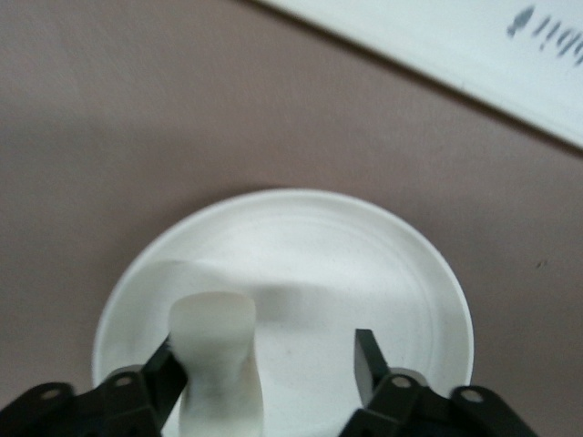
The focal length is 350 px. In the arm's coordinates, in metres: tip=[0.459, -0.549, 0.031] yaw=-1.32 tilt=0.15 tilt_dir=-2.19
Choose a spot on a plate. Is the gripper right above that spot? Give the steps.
Plate: at (363, 264)
Spot straight below the gripper: (269, 322)
Offset right in the picture ≈ 0.053 m
Offset up in the picture ≈ 0.032 m
Picture right, in the arm's axes = (cos(yaw), sin(yaw)) = (cos(-1.32), sin(-1.32)) = (0.248, -0.969)
Picture up, in the arm's axes = (-sin(yaw), cos(yaw)) = (0.969, 0.248)
Move = offset right × picture right + offset up × picture up = 0.053 × (0.248, -0.969) + 0.032 × (0.969, 0.248) = (0.044, -0.043) m
Goal = tip + move = (0.459, -0.549) + (0.044, -0.043) = (0.503, -0.592) m
Length of the move = √(0.044² + (-0.043)²) = 0.062 m
Lined up (within 0.02 m)? 0.062 ≥ 0.02, so no
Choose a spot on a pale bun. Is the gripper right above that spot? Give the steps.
Pale bun: at (215, 365)
Spot straight below the gripper: (269, 322)
Offset right in the picture ≈ -0.022 m
Offset up in the picture ≈ 0.014 m, after correcting for the viewing angle (in raw pixels, the point is below the landing spot)
Picture right, in the arm's axes = (cos(yaw), sin(yaw)) = (cos(-1.32), sin(-1.32)) = (0.248, -0.969)
Picture up, in the arm's axes = (-sin(yaw), cos(yaw)) = (0.969, 0.248)
Move = offset right × picture right + offset up × picture up = -0.022 × (0.248, -0.969) + 0.014 × (0.969, 0.248) = (0.008, 0.025) m
Goal = tip + move = (0.459, -0.549) + (0.008, 0.025) = (0.467, -0.524) m
Length of the move = √(0.008² + 0.025²) = 0.026 m
Lined up (within 0.02 m)? 0.026 ≥ 0.02, so no
